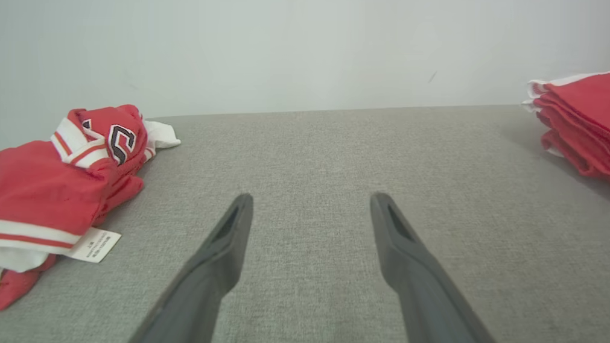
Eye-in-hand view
Measured from the camera, point (458,110) sits behind point (257,157) by 10.2 centimetres.
Measured from the camera, point (543,68) sits behind point (273,222) by 33.8 centimetres.
The camera is separated from point (492,203) by 22.5 centimetres.
The z-distance from the camera to point (157,225) is 22.6 centimetres.
Measured from the camera, point (89,211) is 20.6 centimetres away.
